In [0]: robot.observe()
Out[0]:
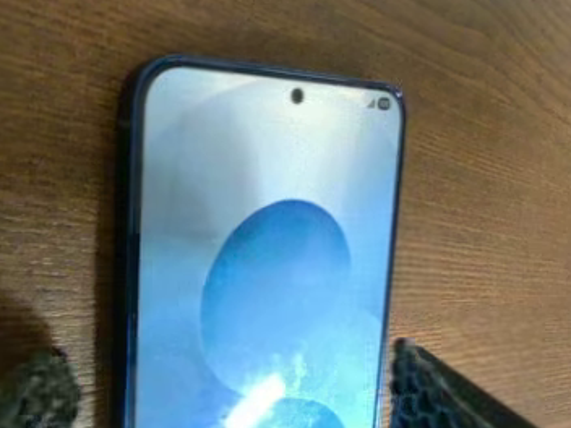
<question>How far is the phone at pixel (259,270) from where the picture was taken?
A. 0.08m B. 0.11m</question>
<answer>B</answer>
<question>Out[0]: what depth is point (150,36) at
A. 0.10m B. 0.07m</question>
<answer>A</answer>
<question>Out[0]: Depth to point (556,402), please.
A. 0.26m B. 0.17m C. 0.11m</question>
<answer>A</answer>
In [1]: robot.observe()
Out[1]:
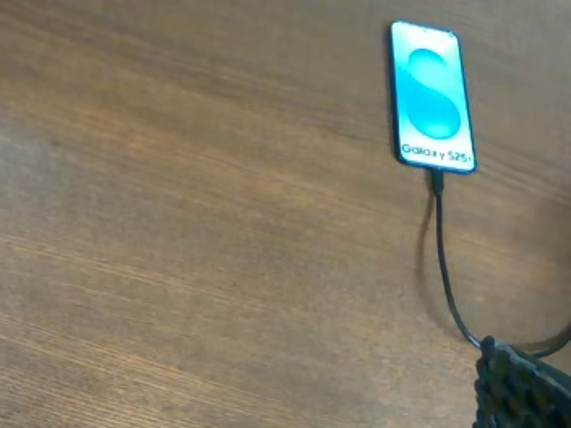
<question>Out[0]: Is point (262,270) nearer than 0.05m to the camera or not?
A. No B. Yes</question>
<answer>A</answer>
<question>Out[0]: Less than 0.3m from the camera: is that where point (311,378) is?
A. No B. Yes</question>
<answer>B</answer>
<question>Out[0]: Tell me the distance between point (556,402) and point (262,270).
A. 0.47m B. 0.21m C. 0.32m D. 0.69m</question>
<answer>B</answer>
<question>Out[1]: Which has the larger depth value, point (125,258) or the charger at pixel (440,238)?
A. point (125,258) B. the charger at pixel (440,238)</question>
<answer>B</answer>
